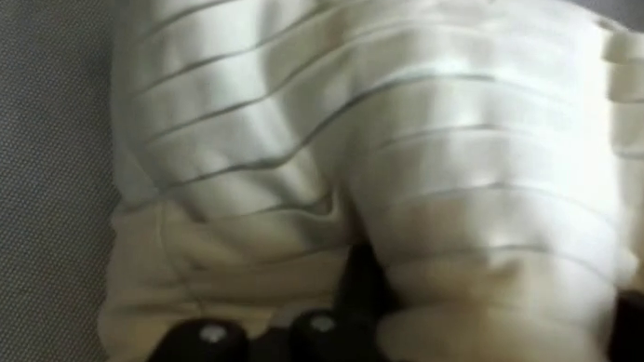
The camera is separated from pixel <180, 360> by 0.108 metres.
Seen from the camera, of pixel <430, 73> and pixel <107, 208> the further one is pixel <107, 208>.
The cream pillow located at <467, 147> is at a depth of 0.147 metres.
In this image, the depth of pixel <640, 220> is roughly 0.154 metres.
From where the picture was taken, pixel <298, 193> is about 0.160 metres away.
